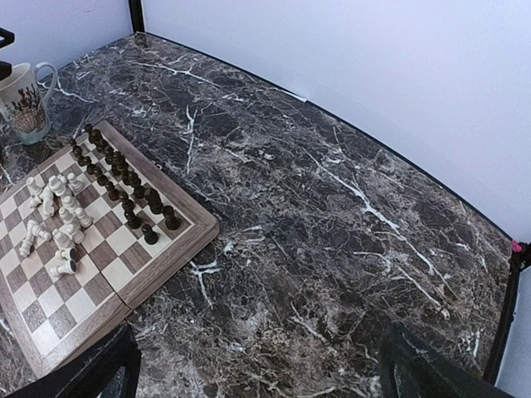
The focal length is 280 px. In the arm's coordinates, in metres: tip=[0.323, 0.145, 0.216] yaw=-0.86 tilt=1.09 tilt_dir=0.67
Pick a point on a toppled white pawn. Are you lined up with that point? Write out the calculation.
Toppled white pawn: at (69, 267)
Going straight down, the gripper lands at: (241, 369)
Gap right in the image: about -0.198 m
Gap up in the image: about 0.082 m
Image right, in the arm's axes = (cos(yaw), sin(yaw)) = (cos(-0.86), sin(-0.86)) = (0.652, -0.758)
Image up, in the arm's axes = (-sin(yaw), cos(yaw)) = (0.758, 0.652)
Move = gap right * image right + gap up * image up = -0.198 * (0.652, -0.758) + 0.082 * (0.758, 0.652) = (-0.067, 0.204) m
New position = tip + move = (0.323, 0.145) + (-0.067, 0.204) = (0.256, 0.349) m
Distance to move = sqrt((-0.067)^2 + 0.204^2) = 0.215 m
Lined up (within 0.02 m)? 0.215 >= 0.02, so no
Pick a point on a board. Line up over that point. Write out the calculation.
Board: at (58, 317)
Going straight down, the gripper lands at: (241, 369)
Gap right in the image: about -0.207 m
Gap up in the image: about 0.026 m
Image right, in the arm's axes = (cos(yaw), sin(yaw)) = (cos(-0.86), sin(-0.86)) = (0.652, -0.758)
Image up, in the arm's axes = (-sin(yaw), cos(yaw)) = (0.758, 0.652)
Move = gap right * image right + gap up * image up = -0.207 * (0.652, -0.758) + 0.026 * (0.758, 0.652) = (-0.115, 0.174) m
New position = tip + move = (0.323, 0.145) + (-0.115, 0.174) = (0.208, 0.319) m
Distance to move = sqrt((-0.115)^2 + 0.174^2) = 0.209 m
Lined up before the move (within 0.02 m)? 0.209 >= 0.02, so no
